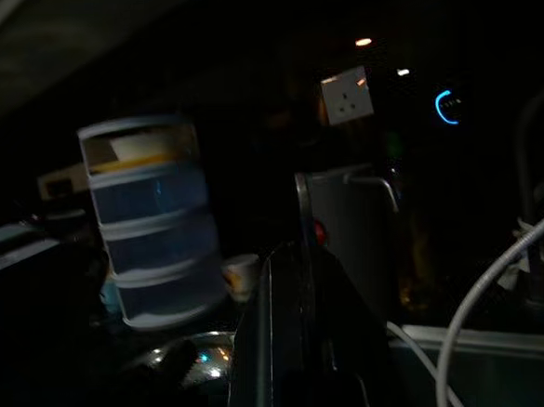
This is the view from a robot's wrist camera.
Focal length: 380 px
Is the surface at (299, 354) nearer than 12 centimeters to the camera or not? yep
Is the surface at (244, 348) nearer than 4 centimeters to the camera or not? nope
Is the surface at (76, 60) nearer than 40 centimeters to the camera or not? nope
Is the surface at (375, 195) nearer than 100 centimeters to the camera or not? yep
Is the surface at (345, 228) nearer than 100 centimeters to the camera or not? yep
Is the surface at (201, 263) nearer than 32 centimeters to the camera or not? nope
